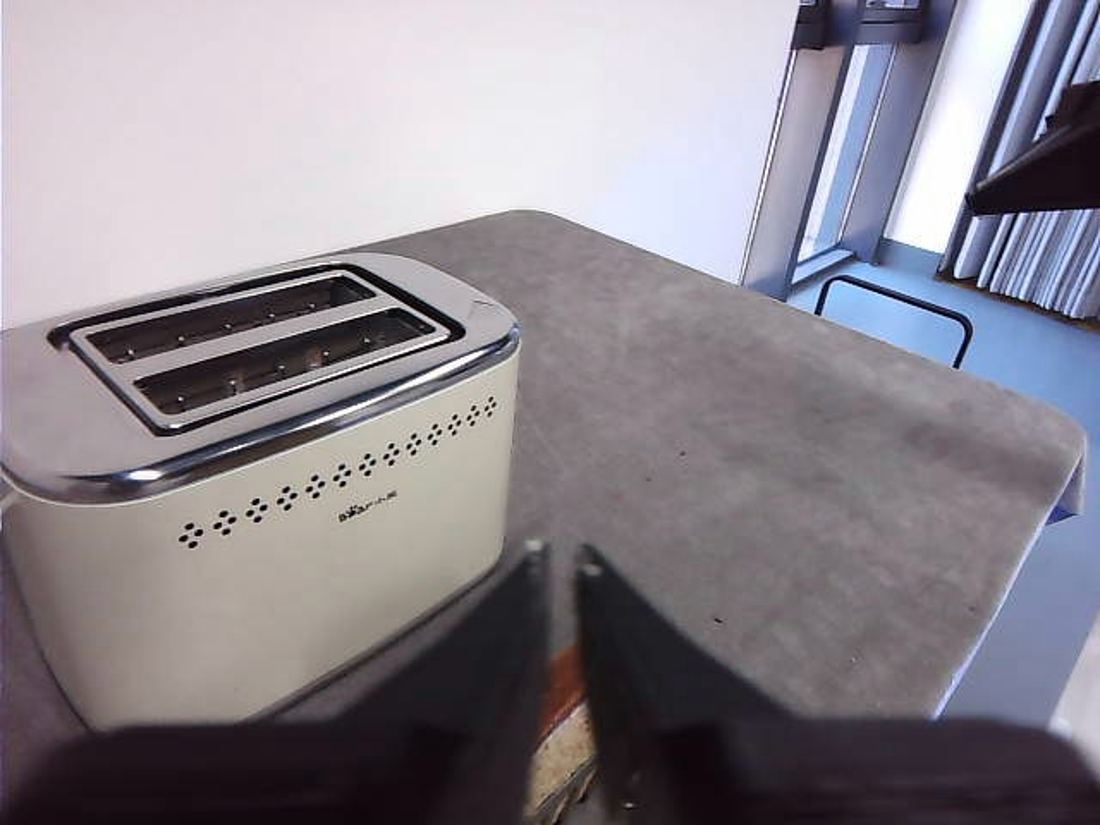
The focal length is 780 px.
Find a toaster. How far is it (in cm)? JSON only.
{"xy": [258, 459], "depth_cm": 31.6}
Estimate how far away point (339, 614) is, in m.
0.395
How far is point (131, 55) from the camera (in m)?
0.700
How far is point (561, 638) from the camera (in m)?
0.474
